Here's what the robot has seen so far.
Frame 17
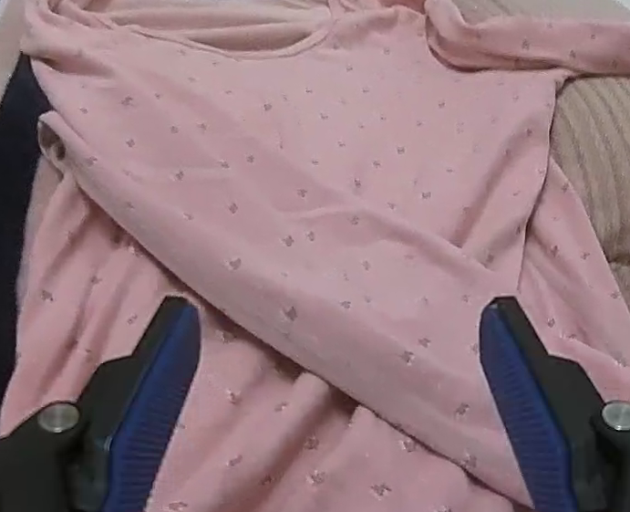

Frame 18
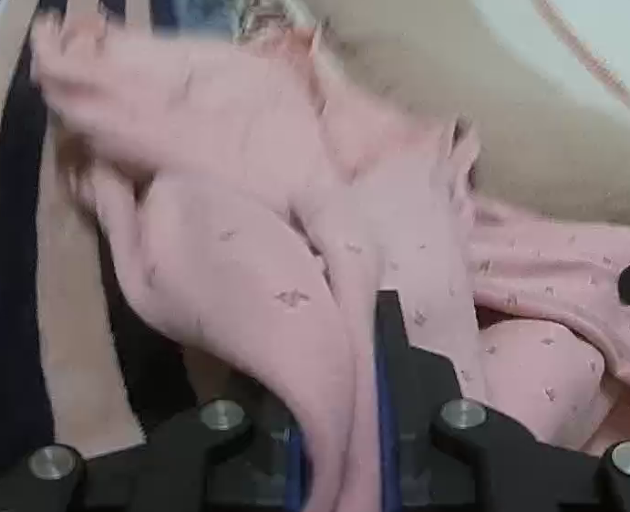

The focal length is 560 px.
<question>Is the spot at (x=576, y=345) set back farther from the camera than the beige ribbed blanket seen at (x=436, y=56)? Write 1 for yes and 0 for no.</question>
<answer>0</answer>
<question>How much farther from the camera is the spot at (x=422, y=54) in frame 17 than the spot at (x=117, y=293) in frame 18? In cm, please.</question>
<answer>15.0</answer>
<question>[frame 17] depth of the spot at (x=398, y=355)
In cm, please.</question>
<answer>20.7</answer>
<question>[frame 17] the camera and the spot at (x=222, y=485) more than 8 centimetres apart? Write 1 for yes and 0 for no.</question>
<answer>1</answer>
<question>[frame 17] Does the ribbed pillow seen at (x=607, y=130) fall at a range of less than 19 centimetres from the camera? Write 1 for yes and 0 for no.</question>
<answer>0</answer>
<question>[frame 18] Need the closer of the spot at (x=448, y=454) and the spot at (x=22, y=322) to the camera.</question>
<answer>spot at (x=448, y=454)</answer>
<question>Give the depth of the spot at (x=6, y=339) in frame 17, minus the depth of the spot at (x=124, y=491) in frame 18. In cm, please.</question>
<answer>12.6</answer>
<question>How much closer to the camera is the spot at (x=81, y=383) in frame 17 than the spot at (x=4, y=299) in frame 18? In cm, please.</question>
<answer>4.3</answer>
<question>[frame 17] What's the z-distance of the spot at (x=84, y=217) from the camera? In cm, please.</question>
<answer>23.7</answer>
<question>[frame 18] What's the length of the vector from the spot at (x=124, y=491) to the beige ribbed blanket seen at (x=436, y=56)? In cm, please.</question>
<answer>56.4</answer>
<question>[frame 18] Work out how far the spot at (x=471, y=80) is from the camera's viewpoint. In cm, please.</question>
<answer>52.5</answer>
